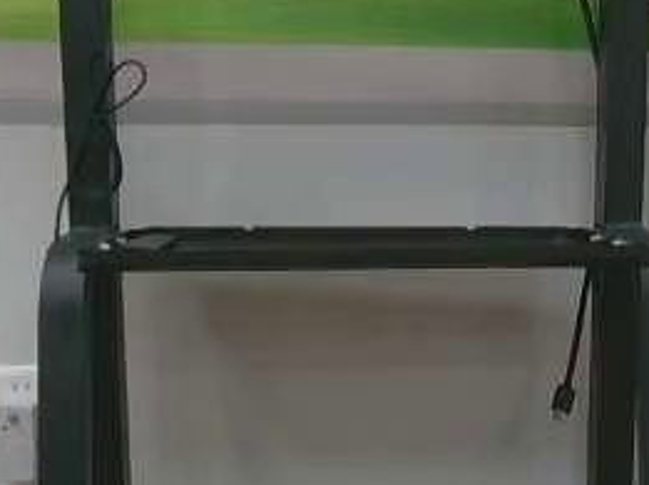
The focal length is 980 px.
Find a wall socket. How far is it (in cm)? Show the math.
Position in the image: (13, 409)
Edge pixels: (7, 366), (7, 483)
Size in the image = 483 - 366 = 117 px
True size ~ 12.4 cm
Distance from the camera = focal length * true size / size in the image = 980 * 12.4 / 117 = 103.9 cm
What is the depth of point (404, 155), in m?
1.061
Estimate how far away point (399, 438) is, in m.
1.112
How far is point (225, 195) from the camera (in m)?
1.040
